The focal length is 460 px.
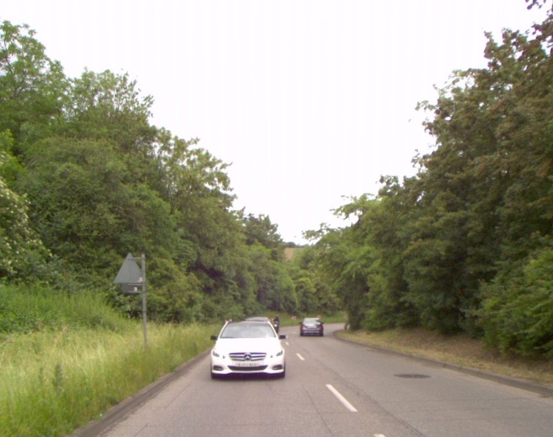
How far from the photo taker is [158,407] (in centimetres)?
804

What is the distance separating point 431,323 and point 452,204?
15.4ft

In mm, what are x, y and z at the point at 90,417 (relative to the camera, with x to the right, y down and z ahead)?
(-2654, 2776, 6031)

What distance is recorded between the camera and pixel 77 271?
2265 cm

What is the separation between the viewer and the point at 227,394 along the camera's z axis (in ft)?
31.0

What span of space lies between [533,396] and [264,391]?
207 inches

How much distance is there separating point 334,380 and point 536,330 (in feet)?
15.0

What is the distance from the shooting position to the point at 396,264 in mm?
20380

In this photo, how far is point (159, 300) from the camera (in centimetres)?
2256

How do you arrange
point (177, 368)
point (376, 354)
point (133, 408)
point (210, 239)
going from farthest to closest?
point (210, 239) → point (376, 354) → point (177, 368) → point (133, 408)

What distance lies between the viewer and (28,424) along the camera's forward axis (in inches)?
178

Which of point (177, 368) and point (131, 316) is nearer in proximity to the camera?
point (177, 368)

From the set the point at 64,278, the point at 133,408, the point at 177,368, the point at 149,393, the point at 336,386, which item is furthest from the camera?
the point at 64,278

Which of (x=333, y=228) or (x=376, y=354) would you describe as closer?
(x=376, y=354)

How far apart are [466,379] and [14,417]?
9.86 m

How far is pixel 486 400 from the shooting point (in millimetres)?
8408

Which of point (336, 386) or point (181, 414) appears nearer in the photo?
point (181, 414)

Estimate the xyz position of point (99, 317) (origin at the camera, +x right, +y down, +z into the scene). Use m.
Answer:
(-6.97, 3.80, 17.43)

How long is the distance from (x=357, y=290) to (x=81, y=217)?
64.7 ft

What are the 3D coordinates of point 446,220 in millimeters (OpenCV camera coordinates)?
(5274, 144, 15126)

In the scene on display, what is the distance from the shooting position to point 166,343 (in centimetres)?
1224

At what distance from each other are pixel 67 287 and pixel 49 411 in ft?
52.4

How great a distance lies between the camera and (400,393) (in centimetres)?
909
